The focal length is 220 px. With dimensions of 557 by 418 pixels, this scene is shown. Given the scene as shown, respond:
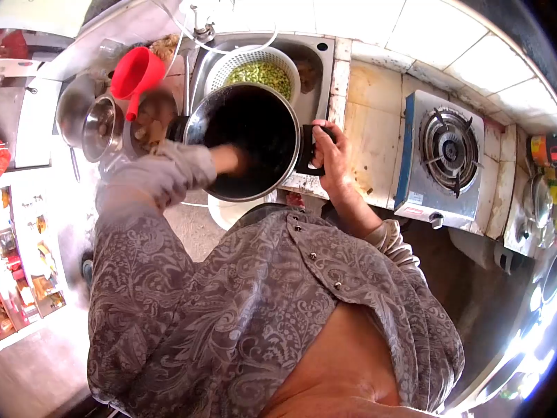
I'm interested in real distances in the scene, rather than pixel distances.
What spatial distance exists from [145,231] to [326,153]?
295mm

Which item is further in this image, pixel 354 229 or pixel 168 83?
pixel 168 83

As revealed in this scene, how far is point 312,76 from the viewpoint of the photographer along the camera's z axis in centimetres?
57.4

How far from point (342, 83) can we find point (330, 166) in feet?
0.973

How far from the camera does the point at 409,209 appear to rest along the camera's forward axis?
539mm

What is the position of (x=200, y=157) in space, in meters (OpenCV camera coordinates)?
(-0.126, -0.084, 0.327)

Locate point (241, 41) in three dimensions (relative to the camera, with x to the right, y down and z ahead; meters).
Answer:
(-0.099, -0.510, 0.500)

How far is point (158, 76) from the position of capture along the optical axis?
0.521 metres

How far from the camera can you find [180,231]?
4.921ft

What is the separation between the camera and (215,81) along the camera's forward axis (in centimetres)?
58.1

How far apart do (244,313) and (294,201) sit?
1.202 m

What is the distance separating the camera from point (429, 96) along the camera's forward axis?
42.6 centimetres

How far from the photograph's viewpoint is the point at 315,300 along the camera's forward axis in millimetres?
195

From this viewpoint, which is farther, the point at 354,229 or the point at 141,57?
the point at 141,57

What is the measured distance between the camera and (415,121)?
462mm

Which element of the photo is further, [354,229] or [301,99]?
[301,99]

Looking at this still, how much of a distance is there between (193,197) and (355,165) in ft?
3.874

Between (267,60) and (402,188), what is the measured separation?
56.7 centimetres

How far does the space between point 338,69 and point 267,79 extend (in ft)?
0.733

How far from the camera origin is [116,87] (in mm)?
487

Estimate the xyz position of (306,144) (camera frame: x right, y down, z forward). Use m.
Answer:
(0.054, -0.119, 0.381)
